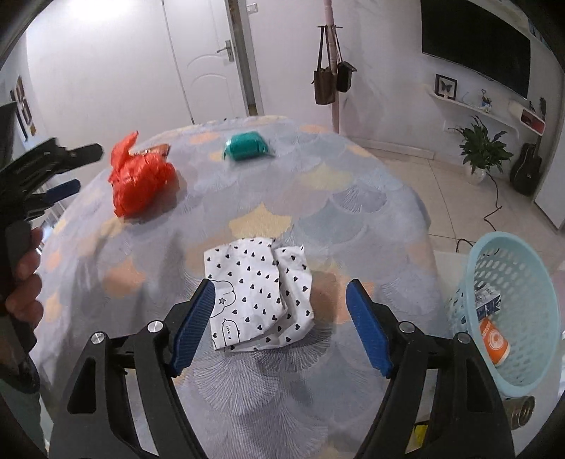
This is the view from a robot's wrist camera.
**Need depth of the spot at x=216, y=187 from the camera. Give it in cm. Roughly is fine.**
The depth is 23 cm.

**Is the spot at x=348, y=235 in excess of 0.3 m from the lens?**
No.

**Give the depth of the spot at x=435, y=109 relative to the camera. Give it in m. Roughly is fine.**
Somewhere near 1.13 m.

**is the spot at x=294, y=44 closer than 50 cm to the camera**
No.

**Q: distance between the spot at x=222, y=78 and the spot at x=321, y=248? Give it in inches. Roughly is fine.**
70 in or so.

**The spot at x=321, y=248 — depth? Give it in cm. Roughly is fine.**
It's 17 cm away.

